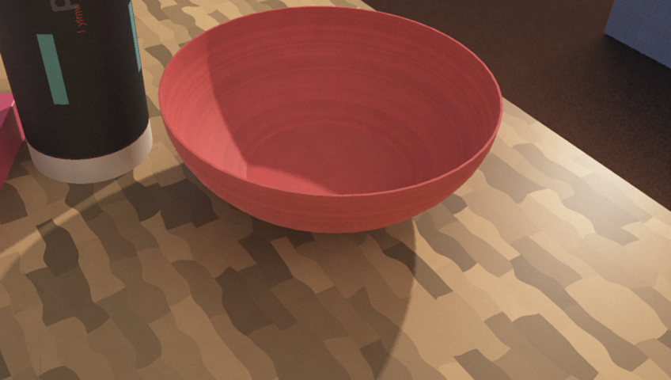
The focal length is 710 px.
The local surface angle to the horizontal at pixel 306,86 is 42 degrees.
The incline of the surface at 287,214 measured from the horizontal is 72 degrees.
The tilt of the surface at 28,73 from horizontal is 90 degrees.
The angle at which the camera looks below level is 41 degrees.
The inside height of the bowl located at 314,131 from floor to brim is 2.0 inches.
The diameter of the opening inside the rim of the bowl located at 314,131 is 6.0 inches.
